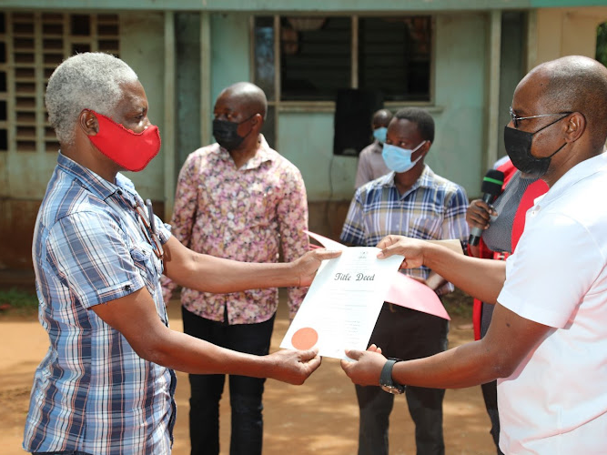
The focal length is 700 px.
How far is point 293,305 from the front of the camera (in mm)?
4133

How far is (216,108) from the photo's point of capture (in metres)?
4.25

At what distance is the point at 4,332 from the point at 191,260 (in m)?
5.23

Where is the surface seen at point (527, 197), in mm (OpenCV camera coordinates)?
(989, -131, 3096)

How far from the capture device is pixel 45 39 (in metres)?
9.73

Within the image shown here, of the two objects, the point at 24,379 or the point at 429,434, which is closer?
the point at 429,434

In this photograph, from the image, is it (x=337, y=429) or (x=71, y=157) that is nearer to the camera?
(x=71, y=157)

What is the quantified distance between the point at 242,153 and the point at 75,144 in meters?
1.92

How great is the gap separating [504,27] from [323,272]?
7924 millimetres

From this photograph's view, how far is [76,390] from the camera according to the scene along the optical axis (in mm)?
2151

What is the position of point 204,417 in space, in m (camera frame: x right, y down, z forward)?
(-0.56, 1.07, 3.93)

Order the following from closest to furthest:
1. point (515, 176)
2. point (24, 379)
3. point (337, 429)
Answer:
point (515, 176) → point (337, 429) → point (24, 379)

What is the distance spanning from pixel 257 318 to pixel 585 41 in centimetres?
796

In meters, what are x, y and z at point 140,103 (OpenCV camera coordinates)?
(-0.55, -0.42, 2.37)

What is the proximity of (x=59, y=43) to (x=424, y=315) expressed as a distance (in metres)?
7.78

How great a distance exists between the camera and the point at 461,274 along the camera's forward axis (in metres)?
2.85

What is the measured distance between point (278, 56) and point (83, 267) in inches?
324

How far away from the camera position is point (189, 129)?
9.79 metres

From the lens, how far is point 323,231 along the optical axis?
392 inches

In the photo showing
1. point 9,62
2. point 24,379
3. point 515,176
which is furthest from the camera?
point 9,62

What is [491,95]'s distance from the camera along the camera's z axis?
30.8 feet

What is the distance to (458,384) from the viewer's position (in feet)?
7.28

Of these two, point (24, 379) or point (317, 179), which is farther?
point (317, 179)
